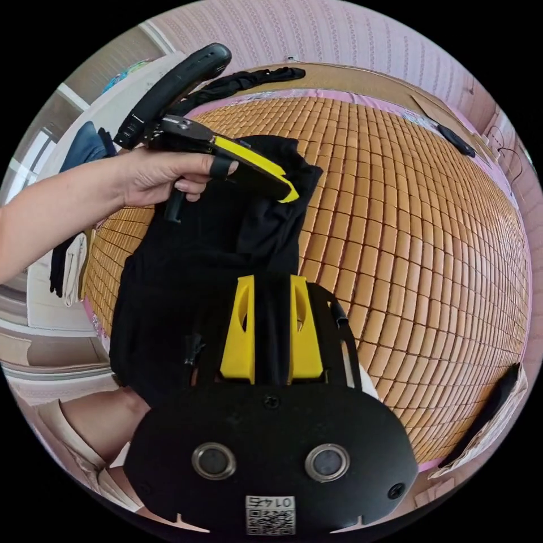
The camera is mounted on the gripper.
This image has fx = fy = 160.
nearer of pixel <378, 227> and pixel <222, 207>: pixel <378, 227>
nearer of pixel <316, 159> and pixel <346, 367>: pixel <346, 367>
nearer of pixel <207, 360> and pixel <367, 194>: pixel <207, 360>
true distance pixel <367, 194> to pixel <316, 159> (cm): 9
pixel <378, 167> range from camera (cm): 16
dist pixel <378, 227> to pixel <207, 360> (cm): 20
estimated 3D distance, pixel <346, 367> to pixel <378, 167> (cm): 25
